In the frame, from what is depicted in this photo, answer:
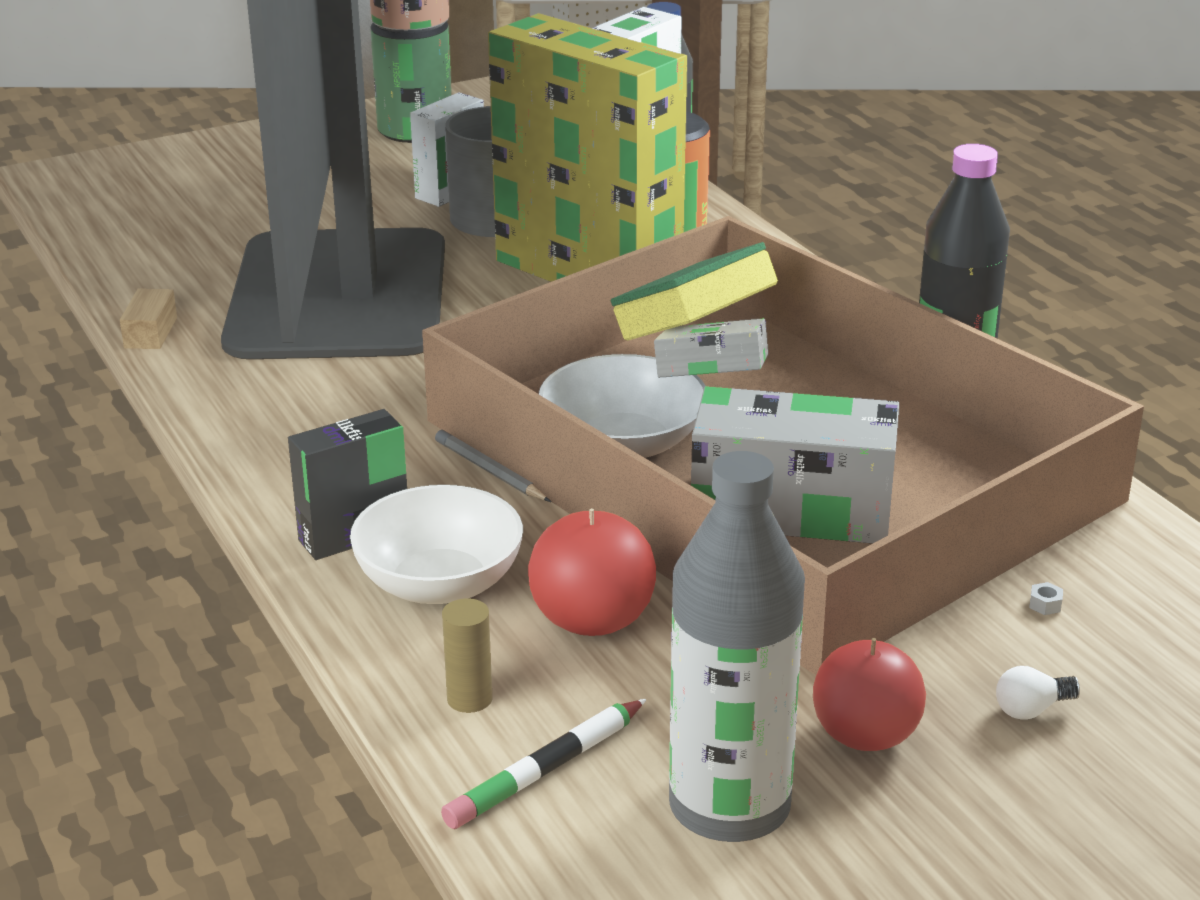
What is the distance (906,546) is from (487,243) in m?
0.634

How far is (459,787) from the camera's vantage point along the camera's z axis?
1070 millimetres

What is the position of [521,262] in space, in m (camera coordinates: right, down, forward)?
(-0.066, -0.158, 1.622)

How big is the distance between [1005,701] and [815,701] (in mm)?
113

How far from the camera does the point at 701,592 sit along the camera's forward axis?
0.960 metres

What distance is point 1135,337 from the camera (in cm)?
287.0

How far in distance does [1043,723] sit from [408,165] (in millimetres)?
933

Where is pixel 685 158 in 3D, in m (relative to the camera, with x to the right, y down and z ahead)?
(0.069, -0.237, 1.568)

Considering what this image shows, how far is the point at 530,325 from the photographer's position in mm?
1436

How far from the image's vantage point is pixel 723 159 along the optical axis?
11.337 ft

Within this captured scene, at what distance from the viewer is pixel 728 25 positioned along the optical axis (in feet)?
12.098

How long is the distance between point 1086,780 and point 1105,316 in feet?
6.428

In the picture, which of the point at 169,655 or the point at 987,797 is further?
the point at 169,655

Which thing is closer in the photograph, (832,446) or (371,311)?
(832,446)

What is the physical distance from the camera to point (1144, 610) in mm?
1209

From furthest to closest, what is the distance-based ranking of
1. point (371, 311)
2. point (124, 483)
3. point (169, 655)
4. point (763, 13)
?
point (763, 13), point (124, 483), point (169, 655), point (371, 311)

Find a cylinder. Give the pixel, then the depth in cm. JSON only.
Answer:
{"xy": [467, 655], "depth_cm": 110.4}

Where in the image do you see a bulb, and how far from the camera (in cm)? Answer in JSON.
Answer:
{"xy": [1032, 691], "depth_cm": 110.0}

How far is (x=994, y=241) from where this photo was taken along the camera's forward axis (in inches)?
53.77
